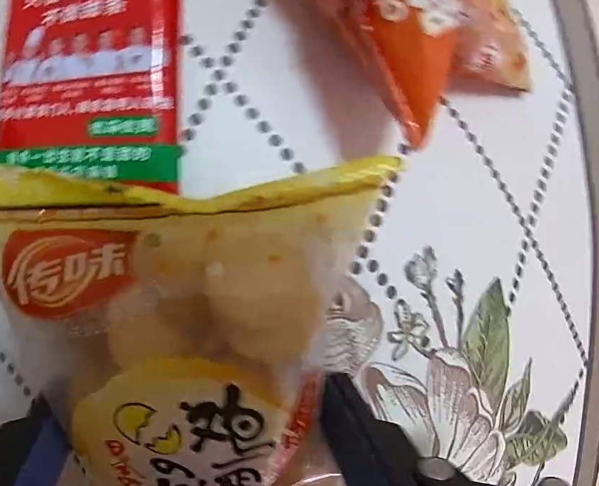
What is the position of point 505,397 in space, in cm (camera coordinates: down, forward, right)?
(4.3, 11.5, 6.3)

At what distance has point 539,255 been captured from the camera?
0.382 ft

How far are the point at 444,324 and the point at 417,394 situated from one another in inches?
0.78

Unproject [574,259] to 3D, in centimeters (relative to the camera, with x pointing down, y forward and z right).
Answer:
(0.4, 11.7, 8.5)

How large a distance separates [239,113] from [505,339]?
0.096 meters

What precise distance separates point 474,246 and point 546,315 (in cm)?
3.2

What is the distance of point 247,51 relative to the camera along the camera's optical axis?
0.111 metres

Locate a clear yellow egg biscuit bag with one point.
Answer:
(182,324)

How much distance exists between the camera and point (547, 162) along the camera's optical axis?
117 mm

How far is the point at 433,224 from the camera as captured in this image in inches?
4.50

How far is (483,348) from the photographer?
0.377 feet

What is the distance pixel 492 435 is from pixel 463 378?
0.022m

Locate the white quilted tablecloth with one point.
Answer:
(346, 81)

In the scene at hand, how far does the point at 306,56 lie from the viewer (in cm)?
11.3

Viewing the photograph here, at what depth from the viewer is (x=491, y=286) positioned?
0.115m

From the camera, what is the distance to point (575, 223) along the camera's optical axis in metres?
0.117
